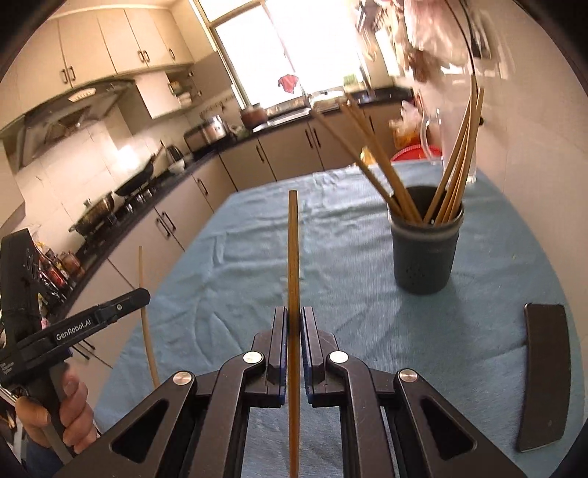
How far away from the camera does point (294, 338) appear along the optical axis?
0.368ft

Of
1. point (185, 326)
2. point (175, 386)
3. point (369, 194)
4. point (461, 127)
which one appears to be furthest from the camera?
point (369, 194)

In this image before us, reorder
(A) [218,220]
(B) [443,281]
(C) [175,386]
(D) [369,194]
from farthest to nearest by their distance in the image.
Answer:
(A) [218,220] → (D) [369,194] → (B) [443,281] → (C) [175,386]

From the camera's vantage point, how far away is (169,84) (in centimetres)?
129.3

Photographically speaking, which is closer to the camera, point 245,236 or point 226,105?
point 245,236

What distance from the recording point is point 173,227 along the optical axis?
1154 millimetres

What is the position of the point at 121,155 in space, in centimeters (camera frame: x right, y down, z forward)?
(-129.0, -75.6, 124.9)

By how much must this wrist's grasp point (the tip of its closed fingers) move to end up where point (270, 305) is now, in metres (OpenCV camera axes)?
(-0.027, 0.032, 0.167)

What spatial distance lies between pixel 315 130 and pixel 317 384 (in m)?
1.495

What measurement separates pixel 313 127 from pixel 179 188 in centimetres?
92.1

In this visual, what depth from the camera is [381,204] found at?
14.91 inches

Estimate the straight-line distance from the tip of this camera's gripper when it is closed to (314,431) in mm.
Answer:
130

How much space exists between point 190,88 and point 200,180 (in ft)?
3.948

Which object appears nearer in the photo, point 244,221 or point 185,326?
point 185,326

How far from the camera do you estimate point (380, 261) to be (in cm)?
28.8

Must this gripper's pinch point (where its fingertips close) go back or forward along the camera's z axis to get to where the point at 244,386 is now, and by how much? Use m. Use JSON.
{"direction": "back", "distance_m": 0.062}

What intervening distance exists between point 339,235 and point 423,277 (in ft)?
0.562

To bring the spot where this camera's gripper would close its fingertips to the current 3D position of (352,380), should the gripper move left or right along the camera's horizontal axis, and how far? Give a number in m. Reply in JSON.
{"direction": "right", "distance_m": 0.020}

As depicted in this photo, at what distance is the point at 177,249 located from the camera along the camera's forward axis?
117.2cm

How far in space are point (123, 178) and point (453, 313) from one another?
1.912 m

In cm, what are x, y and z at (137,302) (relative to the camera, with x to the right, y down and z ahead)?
(-14.6, 4.6, 17.8)

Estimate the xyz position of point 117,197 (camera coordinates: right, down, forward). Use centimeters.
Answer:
(-119.1, -39.3, 118.4)

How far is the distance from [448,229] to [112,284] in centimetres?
112.8

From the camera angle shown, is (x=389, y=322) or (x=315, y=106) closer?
(x=389, y=322)

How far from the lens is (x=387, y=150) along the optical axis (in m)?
1.243

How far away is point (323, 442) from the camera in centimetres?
14.7

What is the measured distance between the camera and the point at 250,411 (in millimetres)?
190
